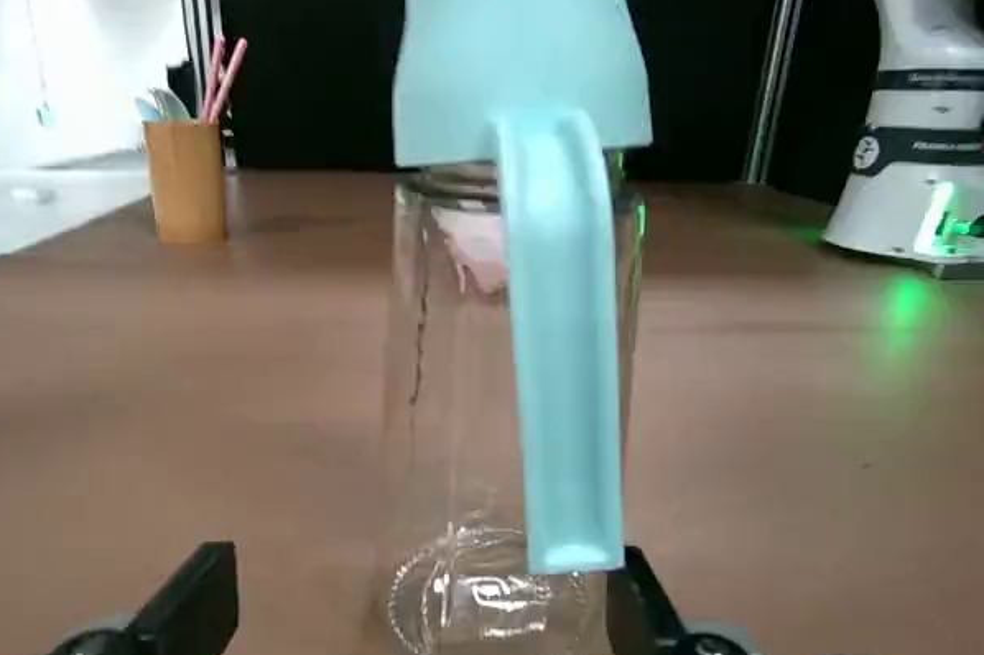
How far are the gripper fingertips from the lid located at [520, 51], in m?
Around 0.117 meters, I'd say.
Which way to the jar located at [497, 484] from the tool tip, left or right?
Right, judging by the image.
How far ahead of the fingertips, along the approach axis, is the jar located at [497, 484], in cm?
2.6 centimeters.
